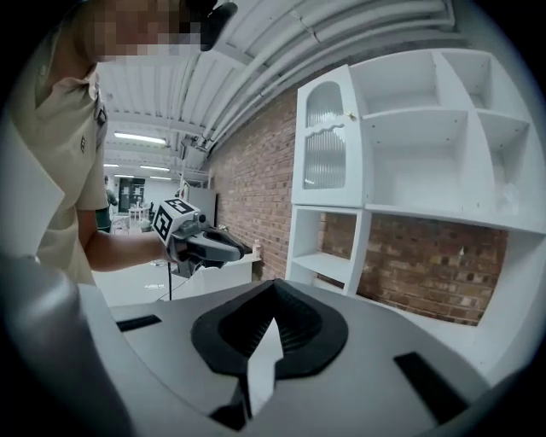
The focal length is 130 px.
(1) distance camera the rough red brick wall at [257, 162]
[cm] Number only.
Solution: 138.9
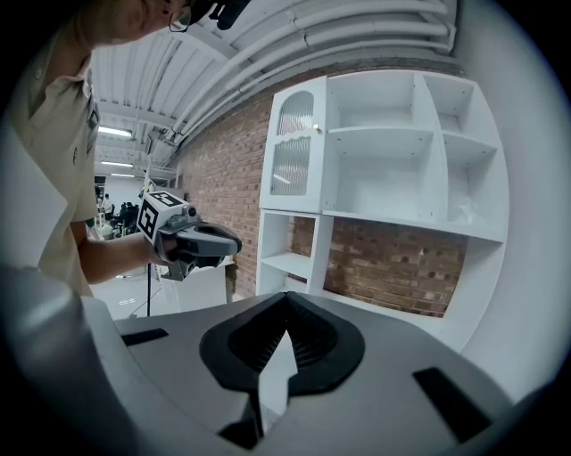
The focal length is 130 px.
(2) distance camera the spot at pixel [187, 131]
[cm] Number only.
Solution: 169.9
